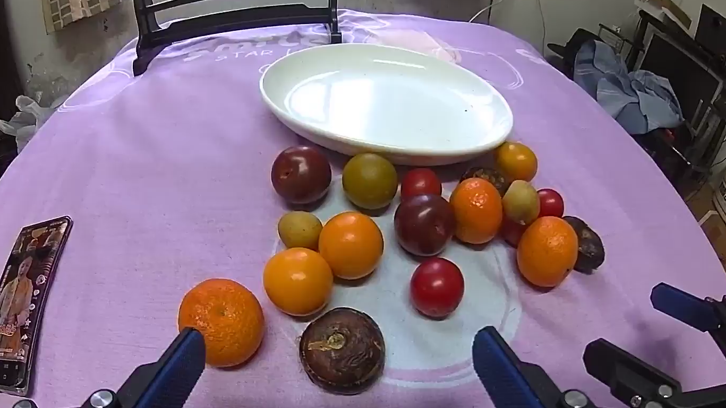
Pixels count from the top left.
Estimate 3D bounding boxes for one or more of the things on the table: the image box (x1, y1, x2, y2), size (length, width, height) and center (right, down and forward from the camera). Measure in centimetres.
1. yellow cherry tomato: [263, 247, 333, 316], [3.4, 2.8, 2.8], [-3.3, 4.5, 16.4] cm
2. red cherry tomato: [410, 257, 464, 318], [2.8, 2.7, 2.4], [3.9, 4.8, 17.2] cm
3. yellow cherry tomato: [319, 211, 383, 280], [3.2, 2.9, 3.1], [-0.7, 2.8, 18.1] cm

